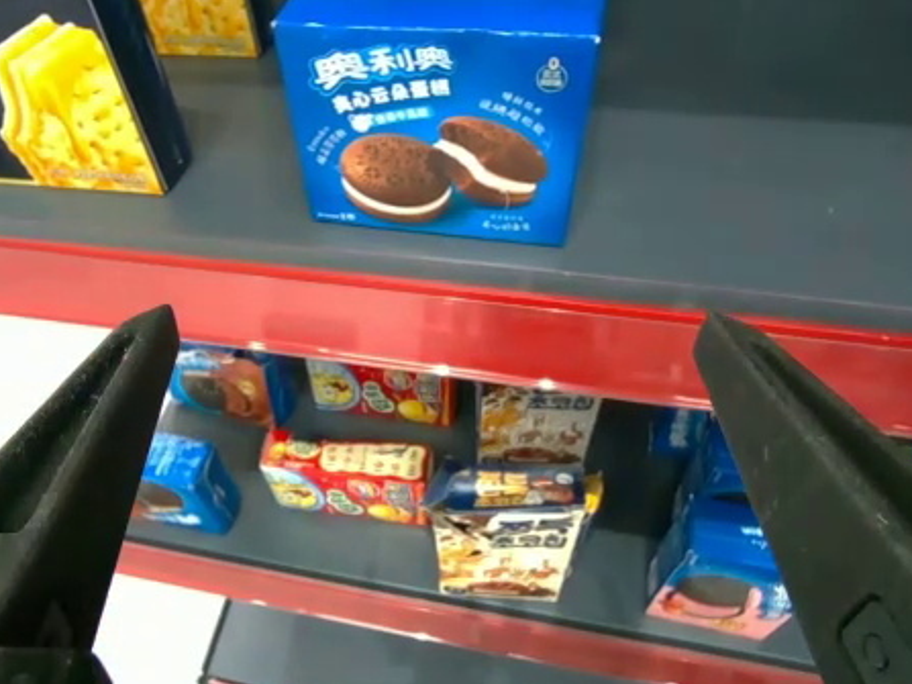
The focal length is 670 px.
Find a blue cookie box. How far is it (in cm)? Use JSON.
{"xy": [490, 37], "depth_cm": 19.2}
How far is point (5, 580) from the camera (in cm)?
7.3
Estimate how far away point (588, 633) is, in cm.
55.5
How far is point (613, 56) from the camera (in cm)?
33.8
